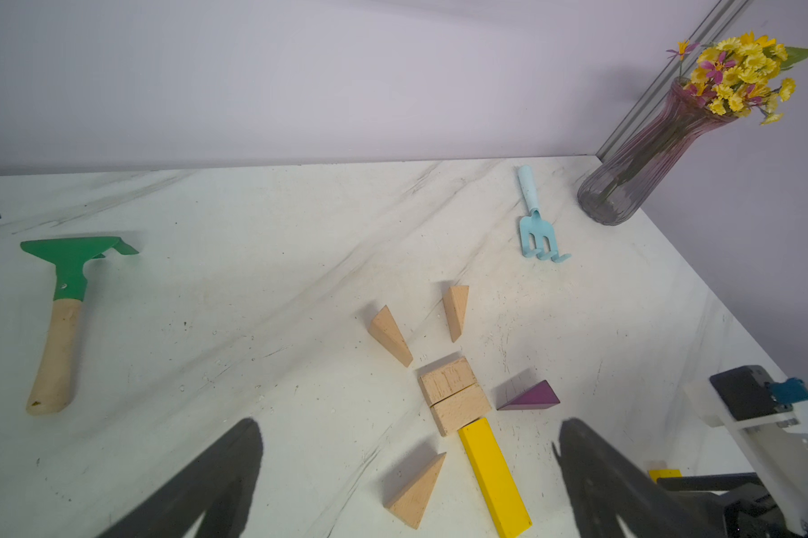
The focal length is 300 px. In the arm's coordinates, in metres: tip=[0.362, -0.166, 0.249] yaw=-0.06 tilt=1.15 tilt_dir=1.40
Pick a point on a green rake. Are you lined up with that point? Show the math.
Green rake: at (69, 265)
Spot straight below the gripper: (352, 488)
Gap right in the picture ≈ -0.280 m
Gap up in the picture ≈ 0.153 m
Picture right, in the arm's axes = (cos(yaw), sin(yaw)) = (cos(-0.06), sin(-0.06)) = (0.998, -0.060)
Picture up, in the arm's axes = (-sin(yaw), cos(yaw)) = (0.060, 0.998)
Move = gap right · picture right + gap up · picture up = -0.280 · (0.998, -0.060) + 0.153 · (0.060, 0.998) = (-0.270, 0.169) m
Goal = tip + move = (0.362, -0.166) + (-0.270, 0.169) = (0.092, 0.003) m
Distance to move = √((-0.270)² + 0.169²) = 0.319 m
Lined up (within 0.02 m)? 0.319 ≥ 0.02, so no
